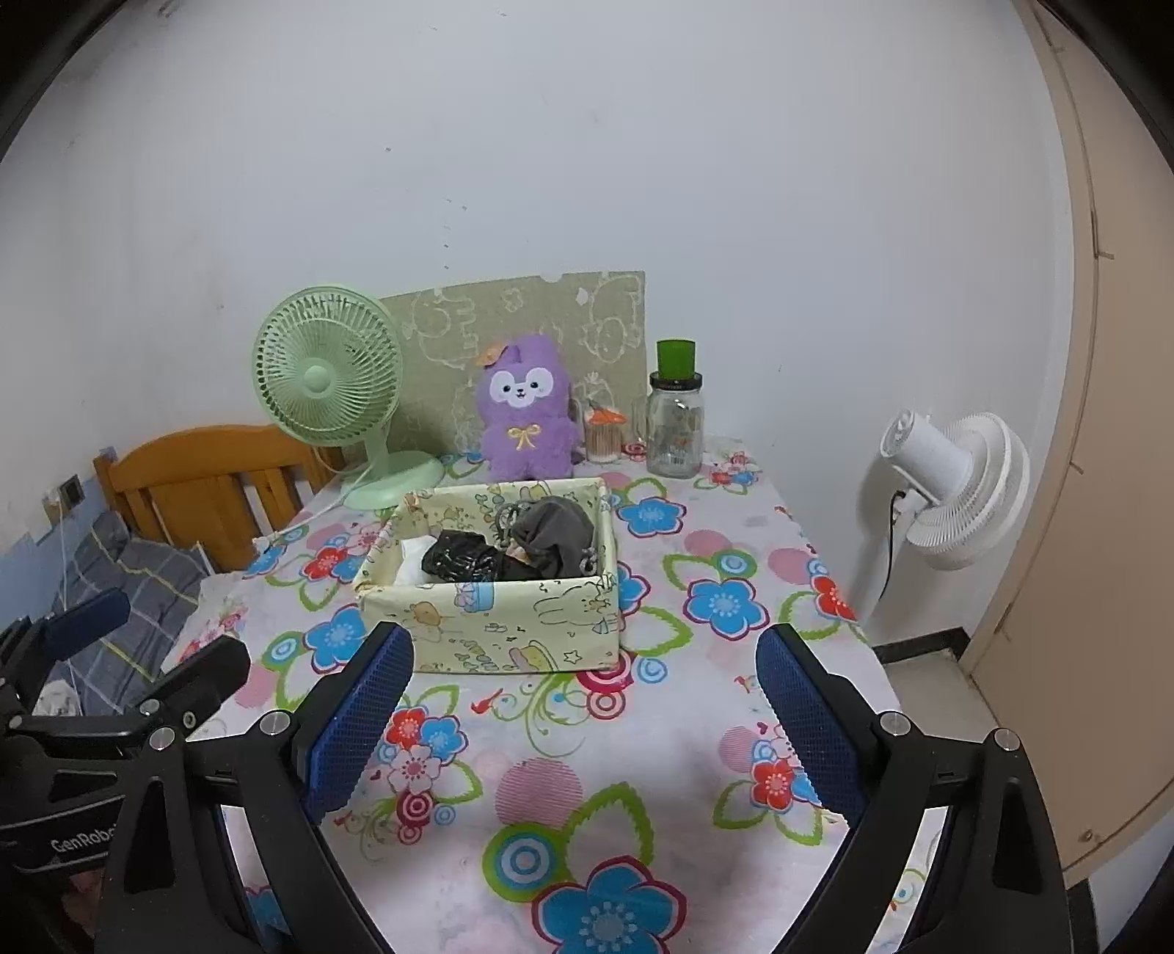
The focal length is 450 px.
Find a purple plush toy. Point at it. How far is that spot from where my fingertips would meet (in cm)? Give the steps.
Where the fingertips would meet: at (587, 627), depth ~ 12.9 cm
Purple plush toy: at (523, 392), depth ~ 61.4 cm
Ahead = object depth - fingertip depth = 61.4 - 12.9 = 48.5 cm
Right of the fingertips ~ -8.5 cm
Down from the fingertips ~ -19.1 cm
Distance = sqrt(ahead**2 + right**2 + down**2) = sqrt(48.5**2 + (-8.5)**2 + (-19.1)**2) = 52.8 cm
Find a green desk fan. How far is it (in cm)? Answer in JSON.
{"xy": [328, 362], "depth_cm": 45.9}
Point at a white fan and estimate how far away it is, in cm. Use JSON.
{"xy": [968, 475], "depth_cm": 53.1}
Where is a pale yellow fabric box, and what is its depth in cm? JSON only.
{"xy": [527, 624], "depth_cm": 30.9}
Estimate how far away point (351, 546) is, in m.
0.526
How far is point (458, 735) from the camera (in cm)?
29.4
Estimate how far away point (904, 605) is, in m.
0.959
